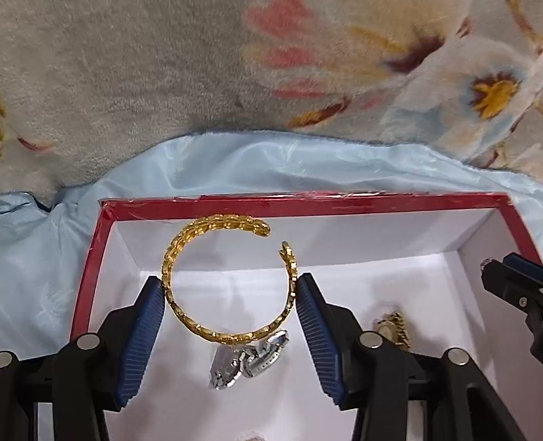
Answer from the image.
the point at column 0, row 195 z-depth (inches)	9.9
the point at column 494, row 171 or the point at column 214, row 221 in front	point at column 214, row 221
red-rimmed box in frame	yes
